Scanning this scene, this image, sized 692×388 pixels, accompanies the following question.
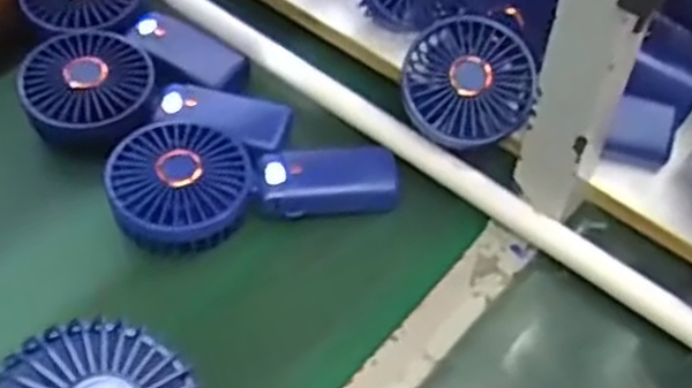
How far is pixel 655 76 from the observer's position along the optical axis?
54.2cm

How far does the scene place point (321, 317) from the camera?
0.515m

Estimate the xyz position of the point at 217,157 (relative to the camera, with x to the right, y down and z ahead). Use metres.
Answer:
(-0.082, -0.024, 0.537)

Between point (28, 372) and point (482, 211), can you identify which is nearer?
point (28, 372)

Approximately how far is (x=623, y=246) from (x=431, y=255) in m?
0.125

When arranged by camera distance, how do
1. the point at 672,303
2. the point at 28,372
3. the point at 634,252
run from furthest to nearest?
the point at 634,252 → the point at 672,303 → the point at 28,372

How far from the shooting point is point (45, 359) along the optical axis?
1.085 feet

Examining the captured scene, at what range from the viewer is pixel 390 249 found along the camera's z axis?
20.93 inches

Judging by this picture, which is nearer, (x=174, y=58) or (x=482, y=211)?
(x=482, y=211)

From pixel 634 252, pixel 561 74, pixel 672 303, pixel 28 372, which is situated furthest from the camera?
pixel 634 252

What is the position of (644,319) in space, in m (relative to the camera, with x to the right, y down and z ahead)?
(0.180, 0.076, 0.496)

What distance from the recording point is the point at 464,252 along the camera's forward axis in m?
0.534

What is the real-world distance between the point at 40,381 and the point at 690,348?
356 mm

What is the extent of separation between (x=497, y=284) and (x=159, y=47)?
0.303 metres

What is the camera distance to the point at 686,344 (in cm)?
48.4

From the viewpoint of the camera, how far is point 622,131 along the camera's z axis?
56.7 cm

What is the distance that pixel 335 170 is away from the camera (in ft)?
1.794

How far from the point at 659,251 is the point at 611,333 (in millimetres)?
71

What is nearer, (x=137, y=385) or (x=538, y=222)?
(x=137, y=385)

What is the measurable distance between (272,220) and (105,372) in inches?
8.43

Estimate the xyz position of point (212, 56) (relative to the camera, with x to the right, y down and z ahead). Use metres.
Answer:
(-0.098, -0.102, 0.617)

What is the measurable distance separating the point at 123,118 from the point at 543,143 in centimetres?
27.6

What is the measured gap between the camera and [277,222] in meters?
0.534
